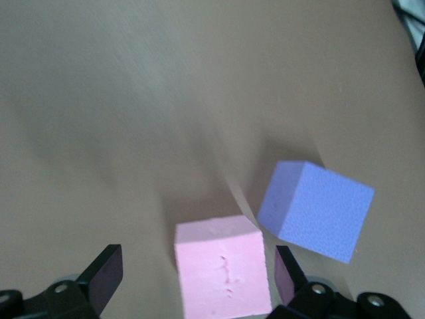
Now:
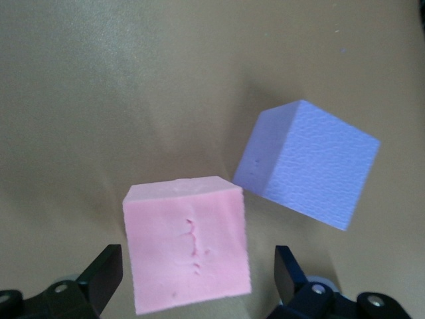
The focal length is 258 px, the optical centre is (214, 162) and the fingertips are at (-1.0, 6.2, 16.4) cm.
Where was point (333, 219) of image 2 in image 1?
[337, 254]
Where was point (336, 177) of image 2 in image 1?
[337, 221]
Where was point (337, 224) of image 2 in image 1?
[340, 258]
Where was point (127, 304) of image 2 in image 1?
out of view
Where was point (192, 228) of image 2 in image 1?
[225, 263]
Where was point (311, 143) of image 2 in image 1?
[315, 196]
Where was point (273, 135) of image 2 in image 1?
[286, 186]
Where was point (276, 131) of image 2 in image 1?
[288, 184]
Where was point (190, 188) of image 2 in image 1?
[223, 229]
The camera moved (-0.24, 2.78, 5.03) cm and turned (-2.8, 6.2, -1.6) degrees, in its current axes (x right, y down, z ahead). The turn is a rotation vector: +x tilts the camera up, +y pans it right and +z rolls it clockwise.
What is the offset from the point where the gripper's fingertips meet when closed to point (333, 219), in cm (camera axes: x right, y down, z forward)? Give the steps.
Same point in image 1: (337, 254)
Lens distortion: small
With the camera's turn undone = (337, 254) rotated by (2.8, -6.2, 1.6) degrees = (300, 239)
Shift in x = 300 - 333 = -33 px
Pixels from centre = 300 - 214 = 86 px
Depth = (focal length * move right - pixels from centre * move ahead) / shift = (258 * (-0.24) - 86 * 5.03) / (-33) = (-61.92 - 432.58) / (-33) = -494.5 / (-33) = 15.0 cm
Right of the camera = (x - centre x) * depth / focal length = (333 - 214) * 15.0 / 258 = 6.9 cm
Down from the camera = (y - centre y) * depth / focal length = (219 - 162) * 15.0 / 258 = 3.3 cm
Offset = (right, down, depth) - fingertips = (6.9, 3.3, 15.0) - (-1.0, 6.2, 16.4) = (7.9, -2.9, -1.4) cm
Between the fingers? no
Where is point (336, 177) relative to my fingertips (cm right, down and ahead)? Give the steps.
Same point in image 1: (337, 221)
Lens distortion: small
With the camera's turn undone = (337, 221) rotated by (2.8, -6.2, 1.6) degrees = (302, 208)
Shift in x = 302 - 336 = -34 px
Pixels from centre = 302 - 214 = 88 px
Depth = (focal length * move right - pixels from centre * move ahead) / shift = (258 * (-0.24) - 88 * 5.03) / (-34) = (-61.92 - 442.64) / (-34) = -504.56 / (-34) = 14.8 cm
Right of the camera = (x - centre x) * depth / focal length = (336 - 214) * 14.8 / 258 = 7.0 cm
Down from the camera = (y - centre y) * depth / focal length = (177 - 162) * 14.8 / 258 = 0.9 cm
Offset = (right, down, depth) - fingertips = (7.0, 0.9, 14.8) - (-1.0, 6.2, 16.4) = (8.0, -5.3, -1.6) cm
Between the fingers? no
